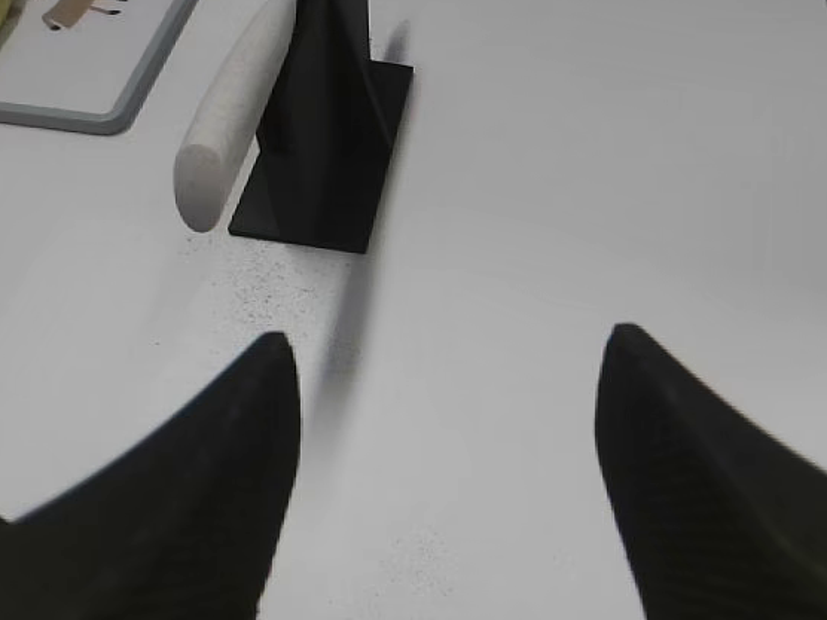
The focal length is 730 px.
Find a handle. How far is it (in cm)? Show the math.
Location: (217, 137)
Endpoints: (208, 90), (262, 112)
Span in the image = sqrt((262 - 208)^2 + (112 - 90)^2) = 58 px
Actual span: about 2.1 cm
Depth = focal length * actual span / span in the image = 730 * 2.1 / 58 = 26.4 cm
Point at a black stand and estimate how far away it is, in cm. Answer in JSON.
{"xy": [330, 121], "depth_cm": 40.2}
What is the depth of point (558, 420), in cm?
36.0
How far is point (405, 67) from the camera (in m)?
0.50
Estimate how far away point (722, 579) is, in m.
0.07
